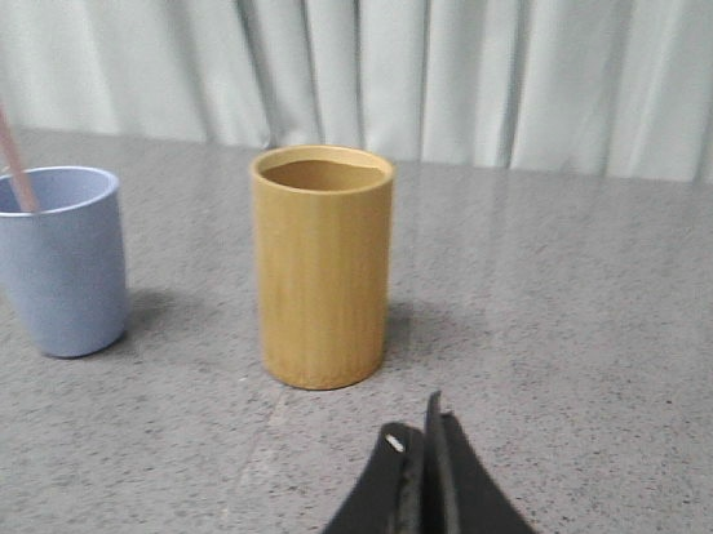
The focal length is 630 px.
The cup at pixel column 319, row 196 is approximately 75 mm in width.
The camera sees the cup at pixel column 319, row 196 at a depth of 328 mm.
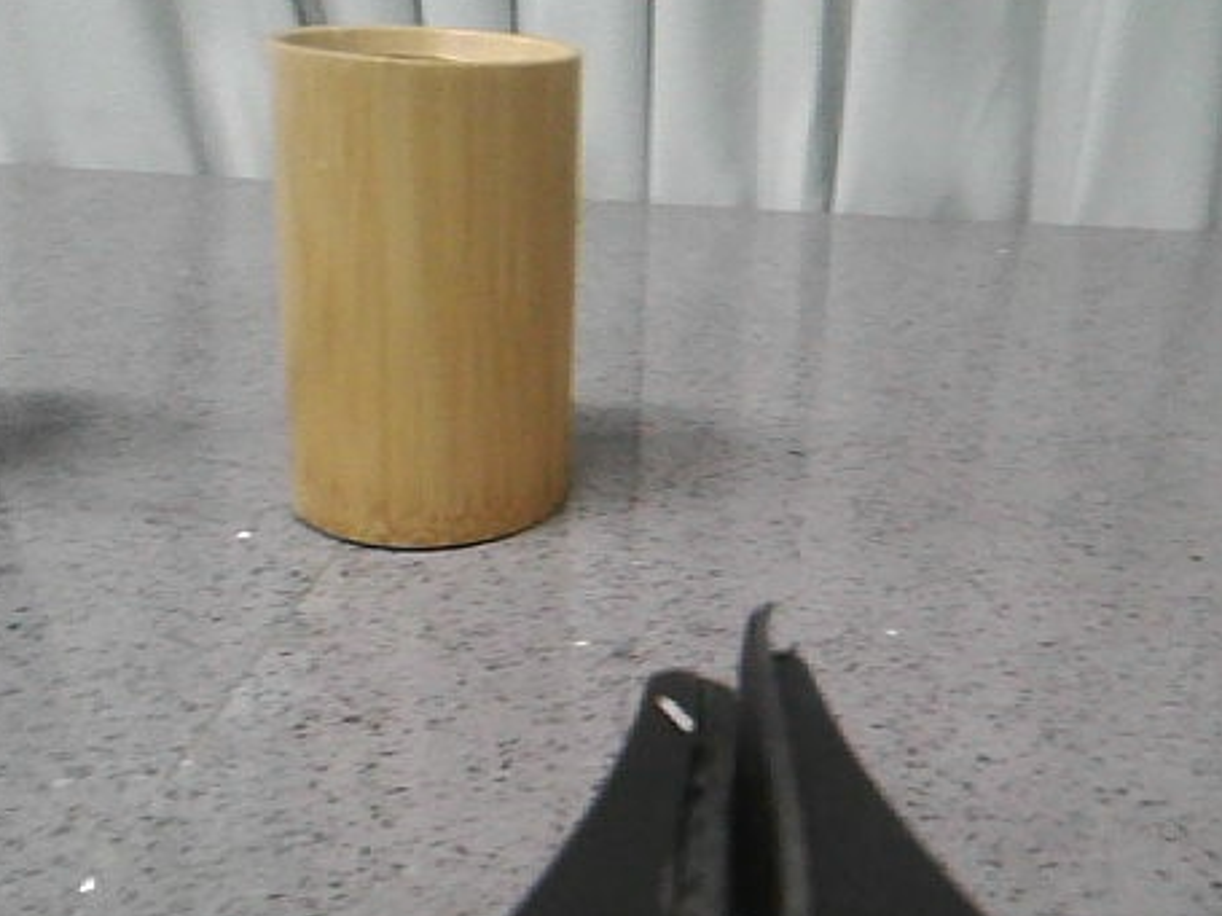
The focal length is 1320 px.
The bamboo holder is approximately 76 mm in width.
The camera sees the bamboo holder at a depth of 321 mm.
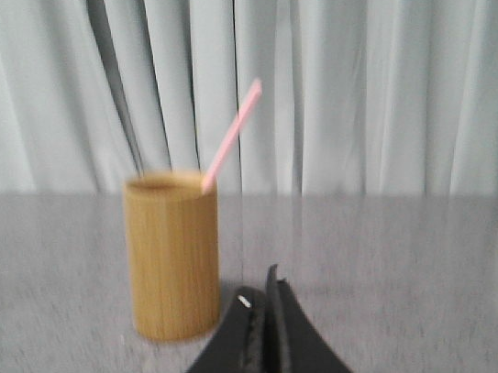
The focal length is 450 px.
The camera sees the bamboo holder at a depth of 362 mm.
